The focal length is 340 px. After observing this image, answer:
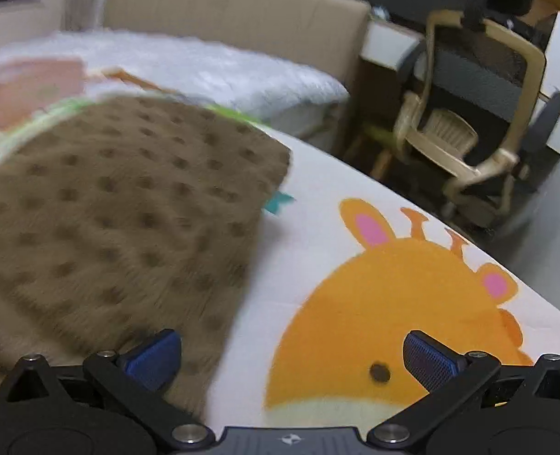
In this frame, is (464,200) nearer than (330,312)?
No

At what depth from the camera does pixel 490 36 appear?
70.3cm

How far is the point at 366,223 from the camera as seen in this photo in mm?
292

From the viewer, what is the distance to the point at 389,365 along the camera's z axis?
190 millimetres

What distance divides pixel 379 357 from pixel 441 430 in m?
0.15

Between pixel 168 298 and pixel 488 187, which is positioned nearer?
pixel 168 298

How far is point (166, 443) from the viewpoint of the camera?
52 millimetres

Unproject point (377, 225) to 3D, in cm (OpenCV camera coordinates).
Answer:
(8.5, -0.2, 29.3)

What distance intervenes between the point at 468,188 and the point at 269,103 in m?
0.63

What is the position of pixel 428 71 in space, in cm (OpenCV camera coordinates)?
(50.0, -54.8, 102.3)

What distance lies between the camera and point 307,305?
21.8 cm

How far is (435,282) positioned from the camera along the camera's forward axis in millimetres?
249

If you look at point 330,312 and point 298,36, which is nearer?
point 330,312

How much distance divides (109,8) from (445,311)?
6.614 feet

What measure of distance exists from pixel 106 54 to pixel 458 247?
101.0cm

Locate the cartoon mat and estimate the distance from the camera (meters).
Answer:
(378,290), 0.238 meters

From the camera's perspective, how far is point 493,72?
0.92 meters

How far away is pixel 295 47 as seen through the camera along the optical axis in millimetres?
1188
